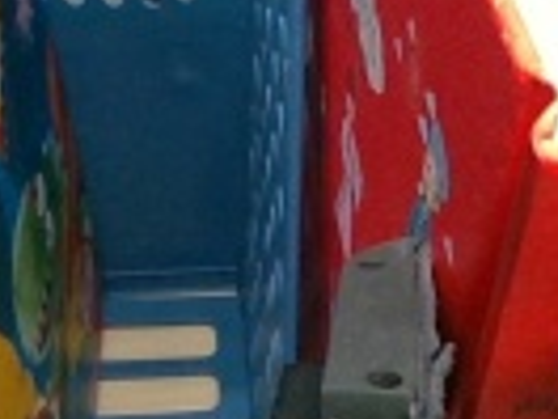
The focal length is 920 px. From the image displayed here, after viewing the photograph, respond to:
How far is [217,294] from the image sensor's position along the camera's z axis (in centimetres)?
37.5

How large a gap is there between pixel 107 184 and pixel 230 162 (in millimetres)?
43

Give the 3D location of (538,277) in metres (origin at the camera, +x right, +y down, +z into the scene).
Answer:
(0.022, 0.006, 0.076)

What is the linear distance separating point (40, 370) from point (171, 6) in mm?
111

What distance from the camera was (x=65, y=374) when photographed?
0.939 feet

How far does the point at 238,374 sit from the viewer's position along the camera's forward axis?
0.349 metres

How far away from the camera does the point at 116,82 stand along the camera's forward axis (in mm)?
300

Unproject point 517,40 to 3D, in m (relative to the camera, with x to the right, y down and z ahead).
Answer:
(0.020, -0.014, 0.076)

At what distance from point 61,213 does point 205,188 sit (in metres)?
0.065

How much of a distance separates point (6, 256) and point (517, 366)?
163 mm

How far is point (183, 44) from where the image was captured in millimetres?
290

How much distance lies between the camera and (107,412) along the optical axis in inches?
13.29

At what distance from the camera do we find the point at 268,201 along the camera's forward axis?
0.782ft

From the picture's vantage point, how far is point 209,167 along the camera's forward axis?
0.329 metres

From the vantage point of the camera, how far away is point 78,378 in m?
0.307

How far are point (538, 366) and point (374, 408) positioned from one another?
17mm

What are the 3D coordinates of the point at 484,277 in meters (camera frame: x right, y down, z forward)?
(0.019, 0.006, 0.082)
